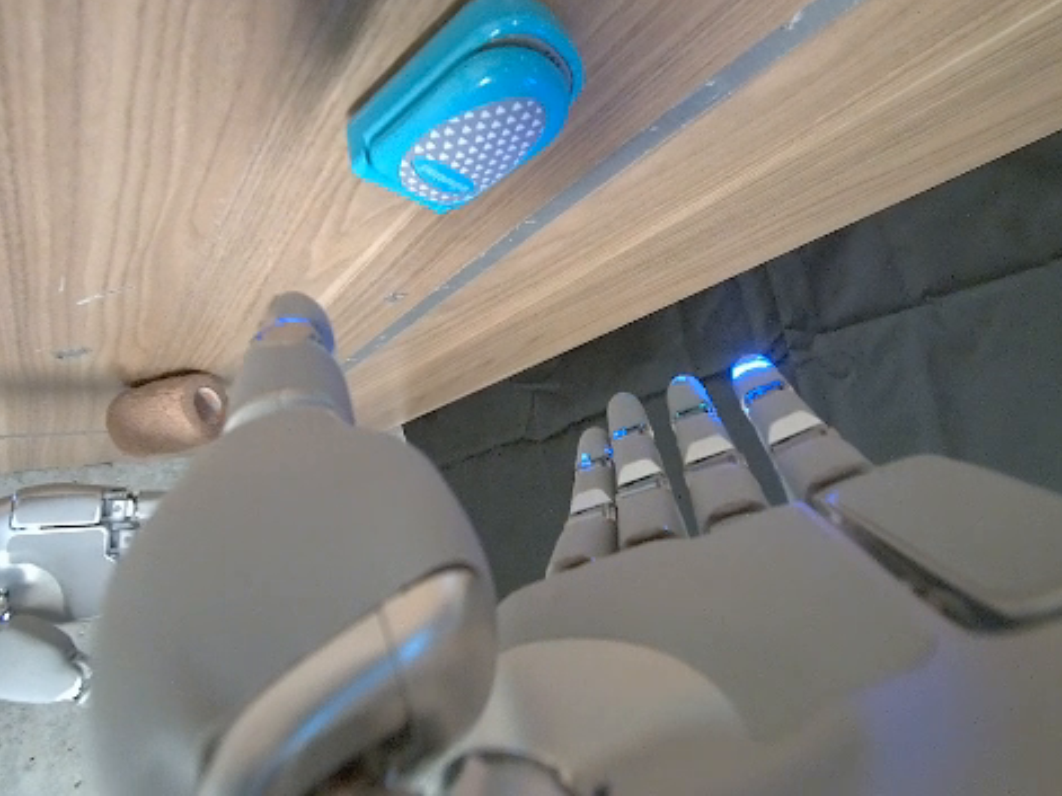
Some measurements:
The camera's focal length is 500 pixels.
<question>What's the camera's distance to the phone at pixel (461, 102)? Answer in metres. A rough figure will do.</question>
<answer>0.16</answer>
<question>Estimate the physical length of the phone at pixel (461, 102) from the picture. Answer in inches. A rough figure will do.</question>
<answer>3</answer>
